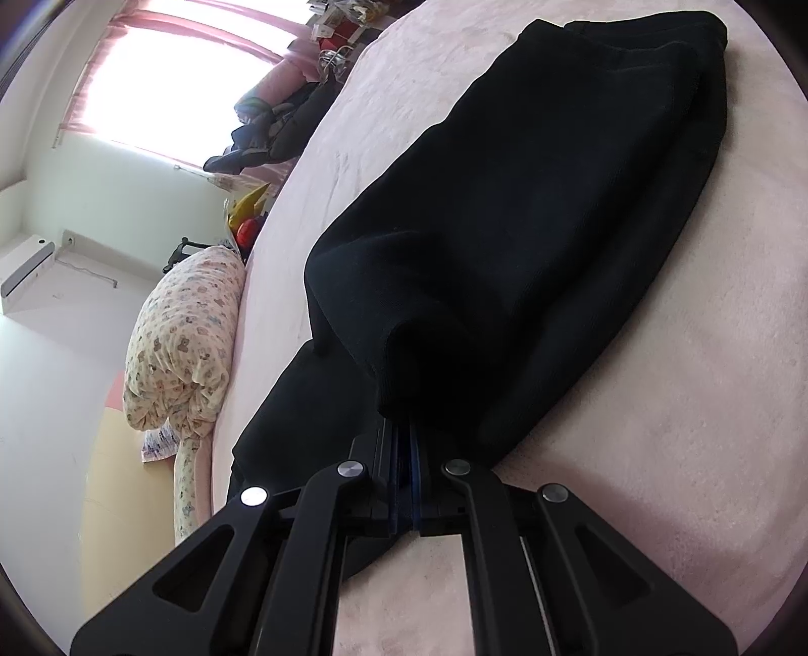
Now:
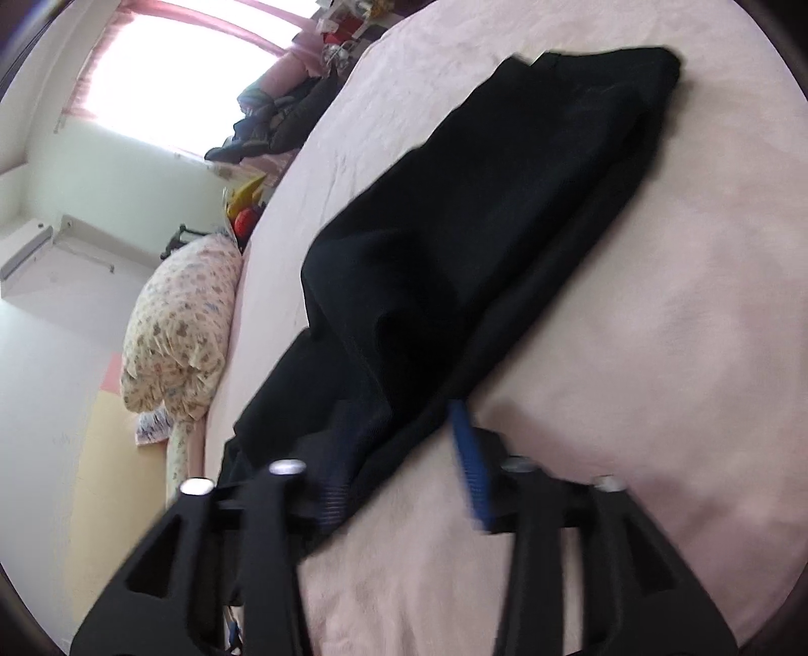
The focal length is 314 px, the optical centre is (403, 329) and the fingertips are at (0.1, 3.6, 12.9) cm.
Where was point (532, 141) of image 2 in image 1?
[568, 109]
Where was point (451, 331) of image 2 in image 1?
[487, 345]
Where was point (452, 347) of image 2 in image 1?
[490, 366]
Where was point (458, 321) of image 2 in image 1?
[496, 332]
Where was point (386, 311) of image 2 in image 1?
[400, 320]
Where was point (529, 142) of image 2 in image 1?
[566, 111]
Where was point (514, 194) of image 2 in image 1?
[554, 170]
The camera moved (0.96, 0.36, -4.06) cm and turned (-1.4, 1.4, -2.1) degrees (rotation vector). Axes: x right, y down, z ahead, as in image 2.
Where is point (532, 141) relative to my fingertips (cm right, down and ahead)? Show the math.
Same point in image 1: (568, 109)
Lens distortion: too large to triangulate
Depth ≈ 13.5 cm
Right of the camera ≈ 6.9 cm
Down from the camera ≈ -10.1 cm
From the fingertips = (right, down, depth) − fingertips = (6.9, -10.1, 13.5) − (0.1, 3.6, 12.9) = (6.8, -13.7, 0.6) cm
Between the fingers? no
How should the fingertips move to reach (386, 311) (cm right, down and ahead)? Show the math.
Same point in image 1: (400, 320)
Lens distortion: small
Without the rotation = (400, 320) rotated by (1.4, -1.4, 2.1) degrees = (393, 312)
Disparity in x = 393 − 386 = 7 px, too small to triangulate
Depth ≈ 13.8 cm
Right of the camera = (x − centre x) × depth ÷ focal length = (386 − 403) × 13.8 ÷ 314 = -0.7 cm
Down from the camera = (y − centre y) × depth ÷ focal length = (311 − 329) × 13.8 ÷ 314 = -0.8 cm
From the fingertips = (right, down, depth) − fingertips = (-0.7, -0.8, 13.8) − (0.1, 3.6, 12.9) = (-0.8, -4.4, 0.9) cm
Between the fingers? no
